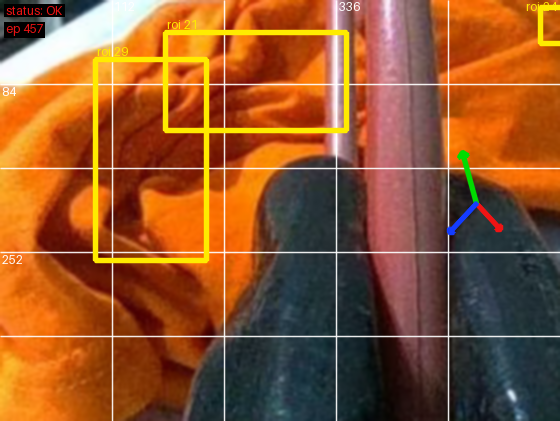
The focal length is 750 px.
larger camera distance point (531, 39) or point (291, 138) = point (531, 39)
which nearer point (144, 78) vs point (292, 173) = point (292, 173)
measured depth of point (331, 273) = 0.07 m
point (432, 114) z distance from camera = 0.08 m
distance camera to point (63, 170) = 0.18 m
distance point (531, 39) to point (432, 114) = 0.20 m
